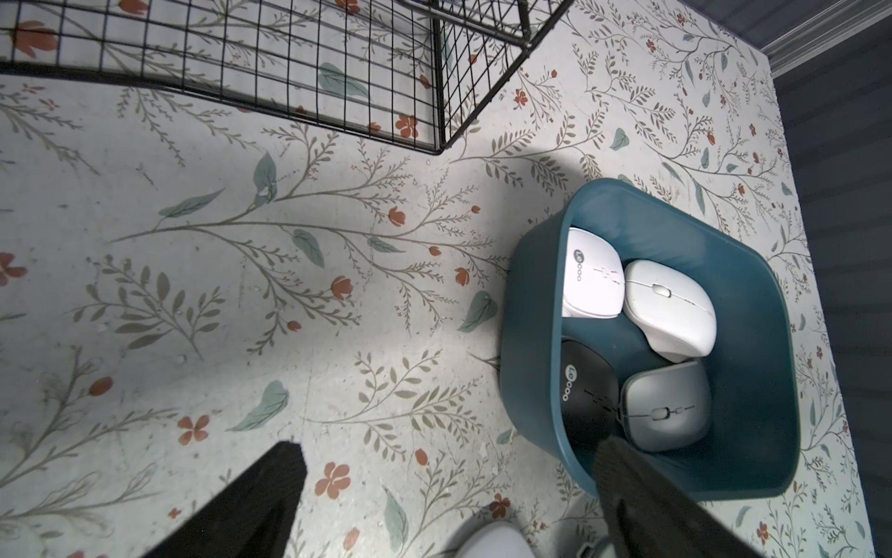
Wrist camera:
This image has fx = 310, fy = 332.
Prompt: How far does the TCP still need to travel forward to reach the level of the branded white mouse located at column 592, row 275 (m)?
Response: 0.127

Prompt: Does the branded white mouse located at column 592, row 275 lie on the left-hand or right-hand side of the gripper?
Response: right

